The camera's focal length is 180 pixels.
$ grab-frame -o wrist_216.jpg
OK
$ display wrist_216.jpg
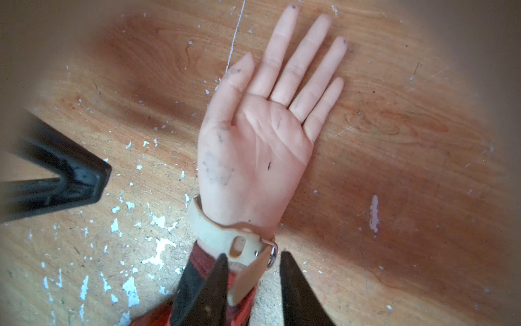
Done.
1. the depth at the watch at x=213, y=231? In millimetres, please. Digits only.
122
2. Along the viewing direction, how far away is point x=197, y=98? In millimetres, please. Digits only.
182
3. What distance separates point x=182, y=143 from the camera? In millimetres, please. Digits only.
178
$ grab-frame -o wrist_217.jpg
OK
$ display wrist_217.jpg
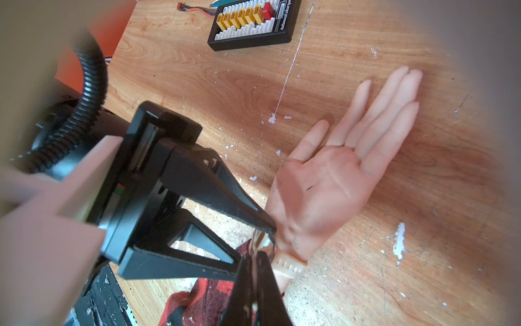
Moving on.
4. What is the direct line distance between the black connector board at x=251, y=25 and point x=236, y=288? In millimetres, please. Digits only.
307
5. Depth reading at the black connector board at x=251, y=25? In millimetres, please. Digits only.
271
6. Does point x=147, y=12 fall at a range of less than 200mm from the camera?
no
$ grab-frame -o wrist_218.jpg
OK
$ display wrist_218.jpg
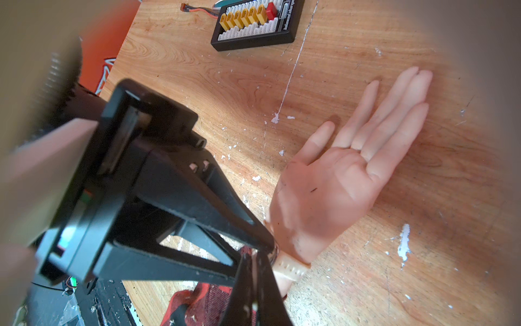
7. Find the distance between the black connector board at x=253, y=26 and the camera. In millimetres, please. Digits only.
271
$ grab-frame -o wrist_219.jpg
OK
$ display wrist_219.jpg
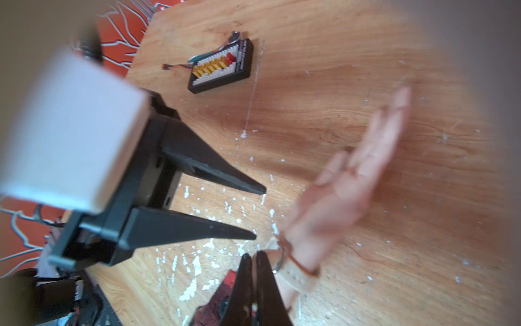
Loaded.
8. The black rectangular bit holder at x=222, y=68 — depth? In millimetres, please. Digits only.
352
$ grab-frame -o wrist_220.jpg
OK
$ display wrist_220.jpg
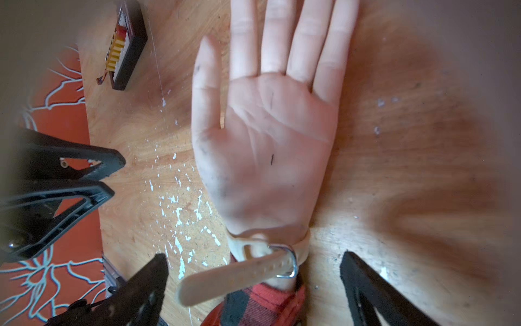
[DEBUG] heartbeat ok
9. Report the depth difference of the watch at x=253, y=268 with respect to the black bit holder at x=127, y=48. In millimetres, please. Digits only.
-205
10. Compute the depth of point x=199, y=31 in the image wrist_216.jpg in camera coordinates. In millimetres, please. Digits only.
190
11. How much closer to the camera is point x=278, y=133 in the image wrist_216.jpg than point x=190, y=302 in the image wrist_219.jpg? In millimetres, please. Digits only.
117
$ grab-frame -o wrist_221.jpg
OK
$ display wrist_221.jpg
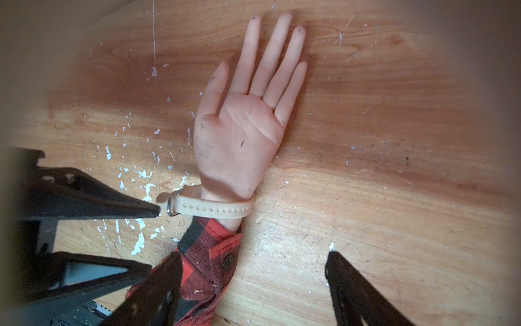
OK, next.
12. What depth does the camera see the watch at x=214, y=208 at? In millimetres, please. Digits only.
166
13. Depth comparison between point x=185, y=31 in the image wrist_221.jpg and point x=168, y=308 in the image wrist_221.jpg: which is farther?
point x=185, y=31 in the image wrist_221.jpg
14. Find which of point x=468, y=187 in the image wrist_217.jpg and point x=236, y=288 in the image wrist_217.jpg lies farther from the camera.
point x=468, y=187 in the image wrist_217.jpg
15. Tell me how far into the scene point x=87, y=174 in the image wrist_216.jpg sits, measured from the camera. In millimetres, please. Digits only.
82
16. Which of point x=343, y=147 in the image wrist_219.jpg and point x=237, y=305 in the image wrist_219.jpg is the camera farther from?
point x=343, y=147 in the image wrist_219.jpg
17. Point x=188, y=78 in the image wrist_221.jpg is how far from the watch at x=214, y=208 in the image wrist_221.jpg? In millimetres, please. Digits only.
163
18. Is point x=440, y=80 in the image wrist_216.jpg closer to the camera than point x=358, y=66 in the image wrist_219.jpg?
yes
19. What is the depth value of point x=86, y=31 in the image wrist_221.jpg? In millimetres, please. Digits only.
297
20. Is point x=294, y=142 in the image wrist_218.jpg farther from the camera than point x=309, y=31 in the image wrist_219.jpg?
no
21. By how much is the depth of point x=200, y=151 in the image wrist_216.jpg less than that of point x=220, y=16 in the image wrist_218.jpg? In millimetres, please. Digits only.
183
